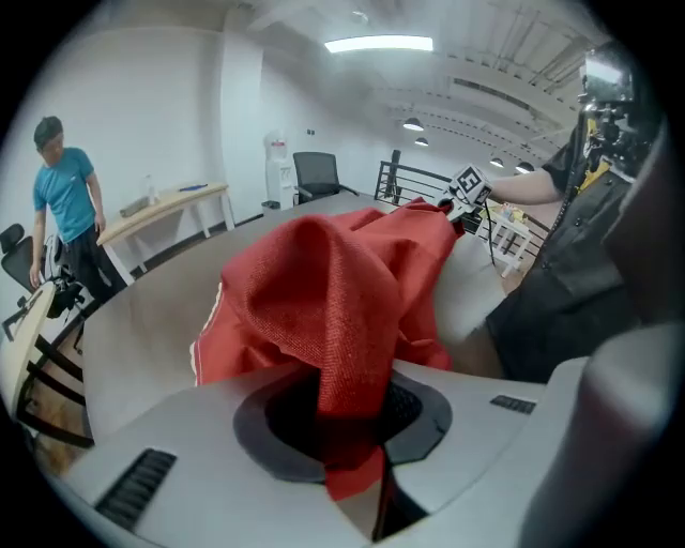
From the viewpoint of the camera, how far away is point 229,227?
121.2cm

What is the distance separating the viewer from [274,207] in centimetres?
211.0

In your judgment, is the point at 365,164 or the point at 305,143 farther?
the point at 365,164

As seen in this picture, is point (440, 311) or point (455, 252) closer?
point (440, 311)

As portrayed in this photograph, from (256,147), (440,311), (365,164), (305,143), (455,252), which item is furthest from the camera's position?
(365,164)

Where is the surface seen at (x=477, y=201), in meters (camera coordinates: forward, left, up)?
(0.314, -0.334, 0.176)

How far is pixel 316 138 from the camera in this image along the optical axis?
2.643 m

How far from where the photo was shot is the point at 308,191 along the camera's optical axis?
1.489 m

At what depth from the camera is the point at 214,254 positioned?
35.0cm

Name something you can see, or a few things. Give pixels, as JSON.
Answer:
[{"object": "teal shirt", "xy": [65, 203]}]

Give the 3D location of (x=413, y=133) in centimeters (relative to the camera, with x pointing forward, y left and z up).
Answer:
(476.1, -269.1, 535.2)

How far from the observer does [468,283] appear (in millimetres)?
371

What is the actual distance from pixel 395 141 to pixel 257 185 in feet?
20.049

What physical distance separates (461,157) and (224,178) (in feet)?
23.855

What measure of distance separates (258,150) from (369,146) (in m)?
3.995

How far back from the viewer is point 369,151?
4455mm

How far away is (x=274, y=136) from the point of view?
182.0 centimetres

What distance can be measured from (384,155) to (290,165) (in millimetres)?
4967
